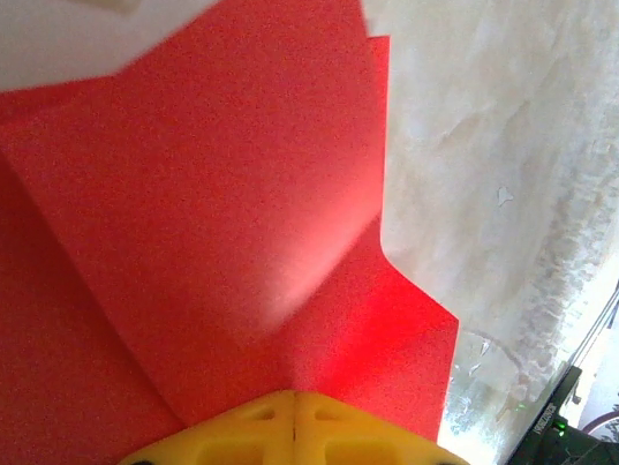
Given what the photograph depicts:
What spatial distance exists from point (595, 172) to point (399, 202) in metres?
0.207

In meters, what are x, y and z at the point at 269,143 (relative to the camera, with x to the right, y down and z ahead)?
(-0.006, -0.013, 0.068)

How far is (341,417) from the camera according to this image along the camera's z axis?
0.255 ft

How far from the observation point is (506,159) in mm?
147

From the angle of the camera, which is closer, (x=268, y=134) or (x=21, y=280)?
(x=21, y=280)

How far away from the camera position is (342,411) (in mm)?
80

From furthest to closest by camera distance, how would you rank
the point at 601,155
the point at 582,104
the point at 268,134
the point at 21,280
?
the point at 601,155, the point at 582,104, the point at 268,134, the point at 21,280

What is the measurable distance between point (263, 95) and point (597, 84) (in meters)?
0.199

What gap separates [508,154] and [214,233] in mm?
115

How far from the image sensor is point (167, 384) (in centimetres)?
6.6

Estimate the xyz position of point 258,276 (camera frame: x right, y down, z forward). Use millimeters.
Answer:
(-8, 7, 74)

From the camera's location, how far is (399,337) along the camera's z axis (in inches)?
4.37

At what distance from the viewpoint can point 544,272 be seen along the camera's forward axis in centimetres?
23.5

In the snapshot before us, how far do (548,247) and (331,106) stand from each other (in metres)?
0.188

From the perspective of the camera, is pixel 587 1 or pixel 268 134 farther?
pixel 587 1

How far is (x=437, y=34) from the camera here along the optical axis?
0.096m

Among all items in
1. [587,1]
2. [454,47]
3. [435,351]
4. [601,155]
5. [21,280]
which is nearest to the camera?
[21,280]

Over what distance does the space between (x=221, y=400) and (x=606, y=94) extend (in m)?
0.236

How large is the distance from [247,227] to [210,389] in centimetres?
2.8

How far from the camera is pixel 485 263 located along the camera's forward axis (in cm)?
16.1

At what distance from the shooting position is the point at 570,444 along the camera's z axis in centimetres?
36.4

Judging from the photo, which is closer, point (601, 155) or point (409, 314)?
point (409, 314)

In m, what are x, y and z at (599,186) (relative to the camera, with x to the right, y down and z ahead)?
(0.173, -0.027, 0.277)
